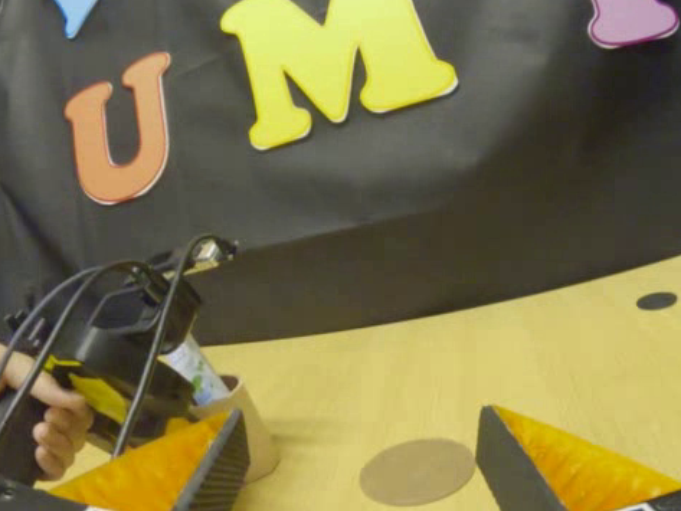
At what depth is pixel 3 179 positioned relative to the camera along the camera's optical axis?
1.010m

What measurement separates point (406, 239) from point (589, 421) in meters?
0.430

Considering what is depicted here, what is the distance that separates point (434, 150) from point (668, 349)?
43.9cm

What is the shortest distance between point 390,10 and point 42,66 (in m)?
0.948

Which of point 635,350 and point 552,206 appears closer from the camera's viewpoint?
point 635,350

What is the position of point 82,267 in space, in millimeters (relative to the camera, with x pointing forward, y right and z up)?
(973, -609, -44)

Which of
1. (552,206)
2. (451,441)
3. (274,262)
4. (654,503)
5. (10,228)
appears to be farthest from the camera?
(10,228)

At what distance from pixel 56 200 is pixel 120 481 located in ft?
3.572

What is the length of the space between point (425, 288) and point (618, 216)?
32.0 cm

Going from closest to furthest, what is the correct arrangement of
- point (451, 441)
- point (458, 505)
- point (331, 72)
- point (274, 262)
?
point (458, 505) < point (451, 441) < point (331, 72) < point (274, 262)

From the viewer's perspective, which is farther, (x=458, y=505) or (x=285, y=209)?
(x=285, y=209)

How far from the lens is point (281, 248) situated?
30.15 inches

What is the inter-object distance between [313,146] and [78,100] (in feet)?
2.088

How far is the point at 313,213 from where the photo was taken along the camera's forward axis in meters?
0.738

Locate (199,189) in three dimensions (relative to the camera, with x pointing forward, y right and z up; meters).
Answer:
(0.813, -0.260, 0.133)

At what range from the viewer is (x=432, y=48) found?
607 mm

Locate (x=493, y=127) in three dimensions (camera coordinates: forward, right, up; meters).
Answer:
(0.598, 0.212, 0.200)

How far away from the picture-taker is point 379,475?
1.131ft

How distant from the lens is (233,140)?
2.544 ft

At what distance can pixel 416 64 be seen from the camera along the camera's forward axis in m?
0.623

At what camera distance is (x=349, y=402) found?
19.89 inches

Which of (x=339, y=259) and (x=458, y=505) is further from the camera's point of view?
(x=339, y=259)

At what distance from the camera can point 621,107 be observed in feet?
1.698
